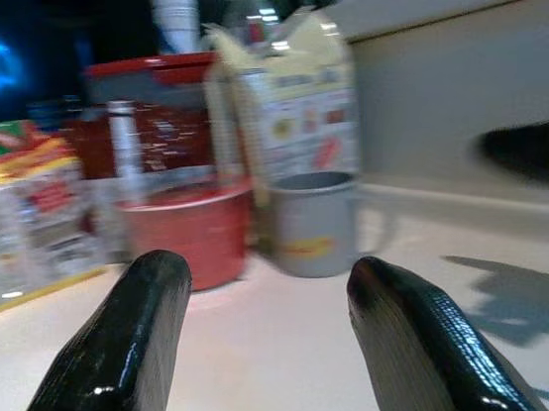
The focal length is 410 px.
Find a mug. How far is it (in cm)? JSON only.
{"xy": [311, 224], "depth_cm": 33.9}
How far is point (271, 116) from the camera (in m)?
0.385
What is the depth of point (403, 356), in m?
0.073
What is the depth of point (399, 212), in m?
0.463
